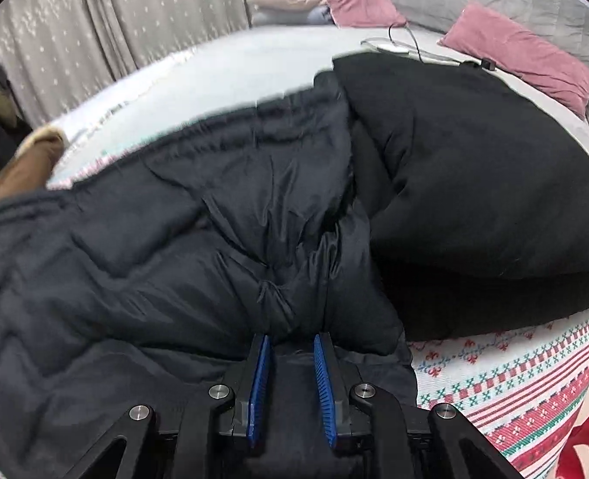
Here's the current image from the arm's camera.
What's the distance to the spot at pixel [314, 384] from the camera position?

Estimated at 8.8 centimetres.

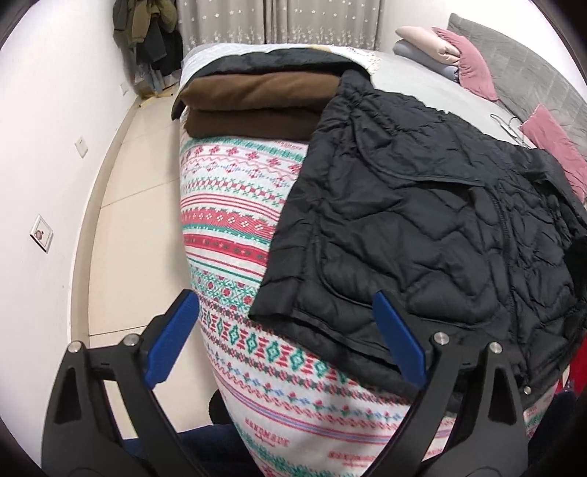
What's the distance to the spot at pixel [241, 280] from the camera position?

Estimated at 16.9 centimetres.

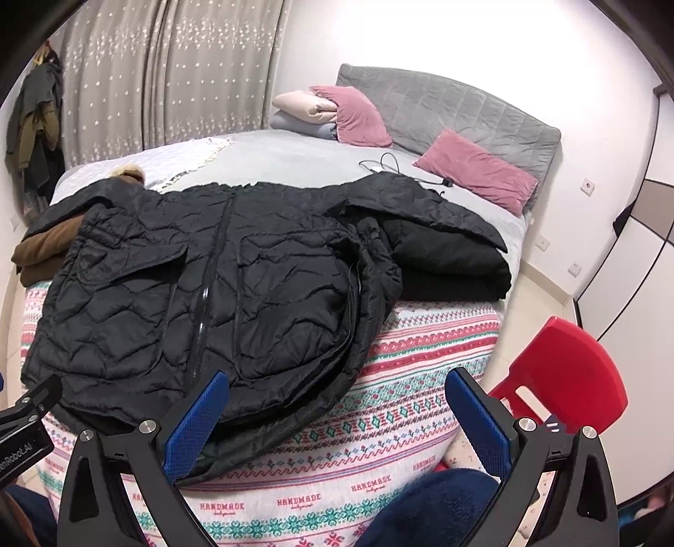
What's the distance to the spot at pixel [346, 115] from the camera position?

Estimated at 149.9 centimetres.

